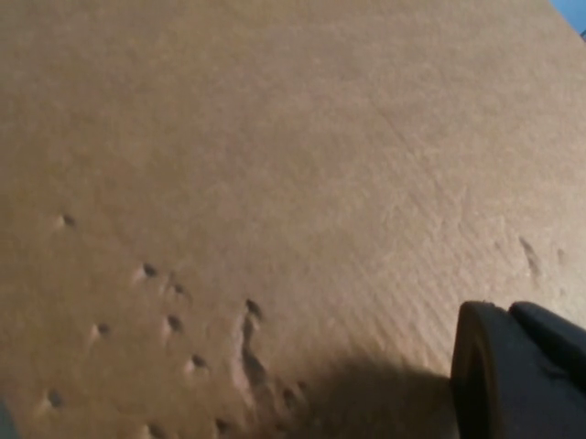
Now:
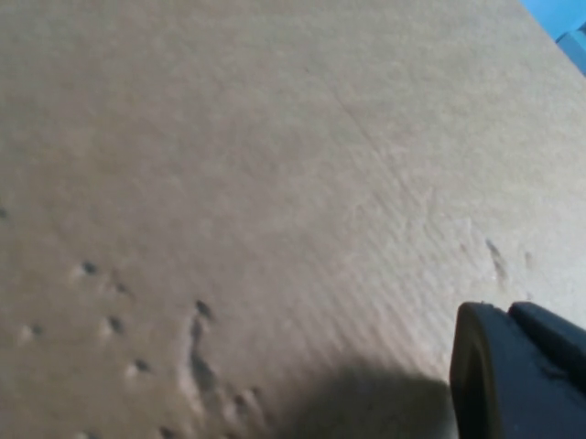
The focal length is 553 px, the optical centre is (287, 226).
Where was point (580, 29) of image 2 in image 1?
out of view
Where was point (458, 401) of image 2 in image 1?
on the gripper
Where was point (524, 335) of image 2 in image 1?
on the gripper
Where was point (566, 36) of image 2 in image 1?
out of view
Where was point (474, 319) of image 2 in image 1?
on the gripper
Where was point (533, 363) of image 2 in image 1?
on the gripper
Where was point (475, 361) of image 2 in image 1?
on the gripper
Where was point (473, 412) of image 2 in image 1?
on the gripper
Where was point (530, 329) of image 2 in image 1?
on the gripper
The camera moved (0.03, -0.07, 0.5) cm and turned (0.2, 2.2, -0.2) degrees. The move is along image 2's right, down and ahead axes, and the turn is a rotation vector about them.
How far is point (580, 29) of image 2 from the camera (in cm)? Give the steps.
Match in image 1: out of view, so can't triangulate
Estimated depth ≈ 118.5 cm
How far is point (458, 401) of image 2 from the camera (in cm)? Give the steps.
Match in image 1: it moves with the camera, so can't triangulate
Estimated depth ≈ 11.3 cm
